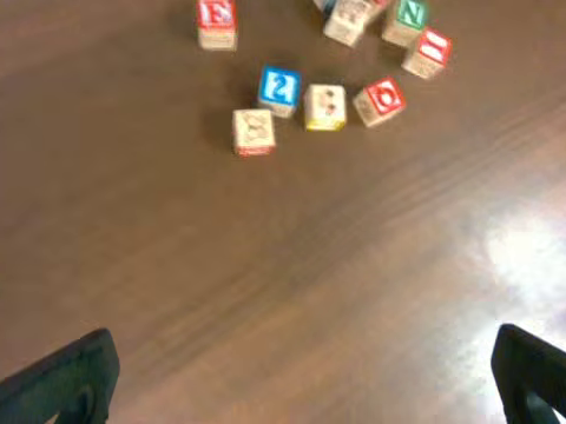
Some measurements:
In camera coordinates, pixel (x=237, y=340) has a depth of 0.325 m.
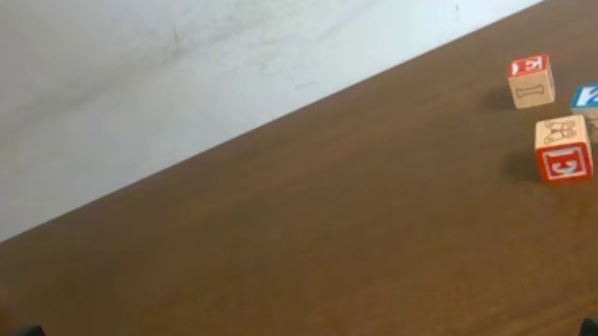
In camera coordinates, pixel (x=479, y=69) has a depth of 0.509 m.
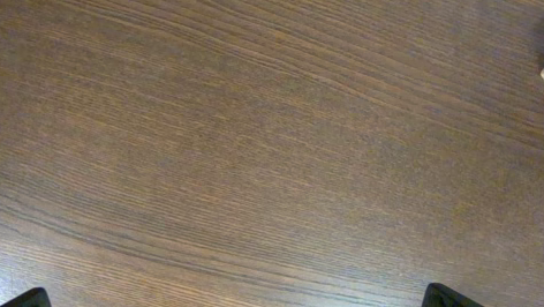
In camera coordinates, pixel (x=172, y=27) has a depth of 0.267 m.
